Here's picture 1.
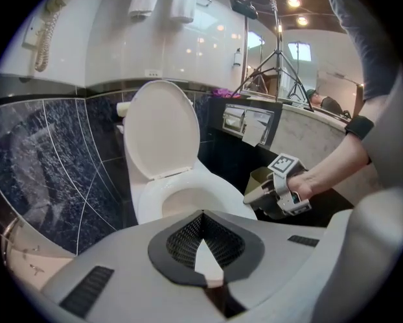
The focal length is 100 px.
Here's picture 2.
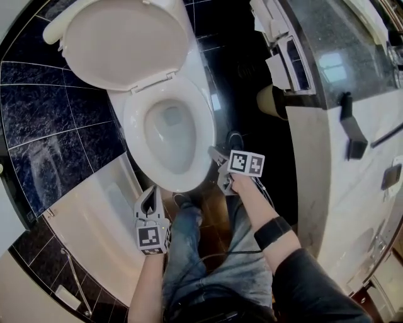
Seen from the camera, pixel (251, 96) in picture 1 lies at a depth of 714 millimeters.
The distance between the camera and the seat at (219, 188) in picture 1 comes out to 435 millimeters.
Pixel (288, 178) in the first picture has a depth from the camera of 197 millimeters.
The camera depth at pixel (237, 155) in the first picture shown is 989 millimeters.
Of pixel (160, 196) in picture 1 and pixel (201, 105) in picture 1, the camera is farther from pixel (201, 105) in picture 1.
